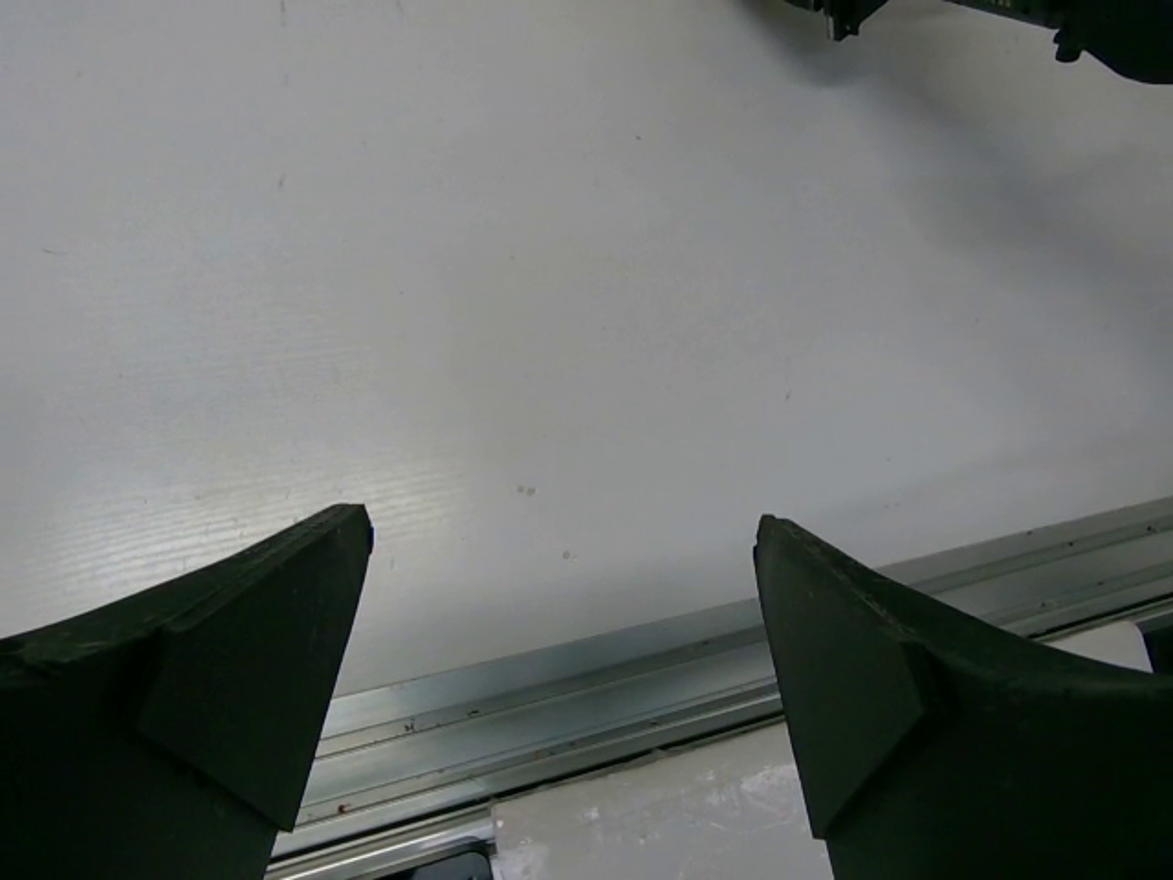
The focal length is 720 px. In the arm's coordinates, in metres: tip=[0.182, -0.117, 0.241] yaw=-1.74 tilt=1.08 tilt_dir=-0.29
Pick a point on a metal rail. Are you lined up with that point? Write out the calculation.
Metal rail: at (734, 660)
Going straight down, the gripper lands at: (481, 558)
Error right in the image ≈ 0.142 m
Error up in the image ≈ -0.054 m
Image right, in the arm's axes = (cos(yaw), sin(yaw)) = (cos(-1.74), sin(-1.74)) = (-0.168, -0.986)
Image up, in the arm's axes = (-sin(yaw), cos(yaw)) = (0.986, -0.168)
Move = error right × image right + error up × image up = 0.142 × (-0.168, -0.986) + (-0.054) × (0.986, -0.168) = (-0.077, -0.131) m
Goal = tip + move = (0.182, -0.117) + (-0.077, -0.131) = (0.105, -0.248) m
Length of the move = √((-0.077)² + (-0.131)²) = 0.152 m
Lined up (within 0.02 m)? 0.152 ≥ 0.02, so no
